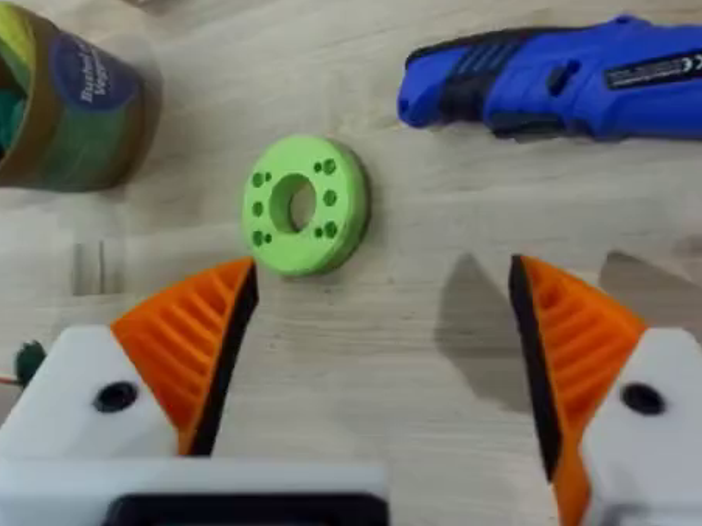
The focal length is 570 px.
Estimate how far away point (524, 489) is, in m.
0.287
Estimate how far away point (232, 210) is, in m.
0.410
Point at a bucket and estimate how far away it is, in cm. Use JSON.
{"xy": [39, 103], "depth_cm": 38.5}
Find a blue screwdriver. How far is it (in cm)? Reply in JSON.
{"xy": [639, 72], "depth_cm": 23.4}
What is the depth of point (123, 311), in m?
0.463
